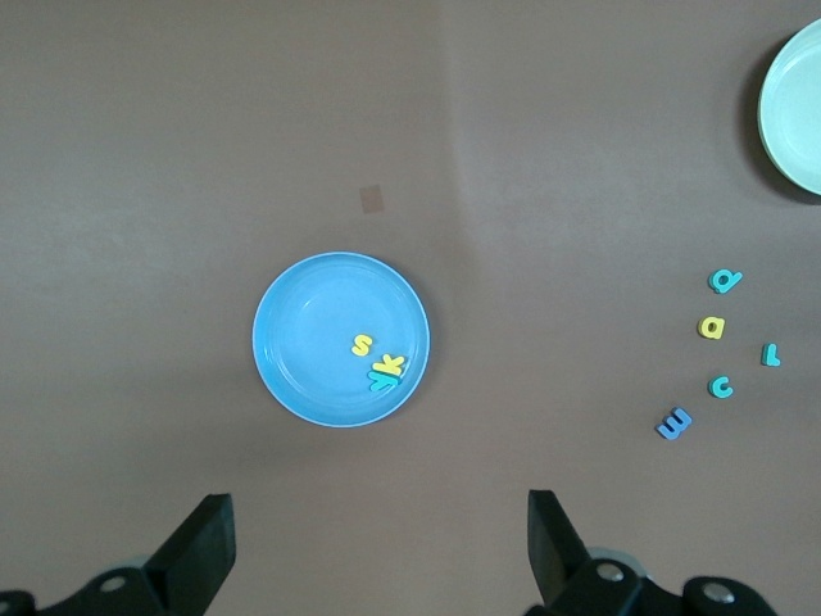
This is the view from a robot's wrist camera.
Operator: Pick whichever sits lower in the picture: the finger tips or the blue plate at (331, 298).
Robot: the finger tips
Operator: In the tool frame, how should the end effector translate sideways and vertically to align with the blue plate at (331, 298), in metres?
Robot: 0.085 to the left, then 0.044 up
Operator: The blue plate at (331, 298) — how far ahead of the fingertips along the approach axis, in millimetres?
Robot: 410
